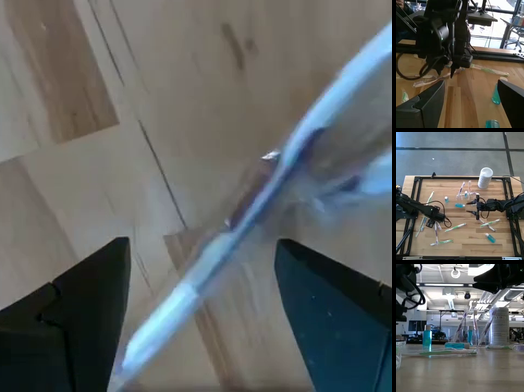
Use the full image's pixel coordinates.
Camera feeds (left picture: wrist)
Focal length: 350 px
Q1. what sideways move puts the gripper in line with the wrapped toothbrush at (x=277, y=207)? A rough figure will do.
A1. 3 centimetres right.

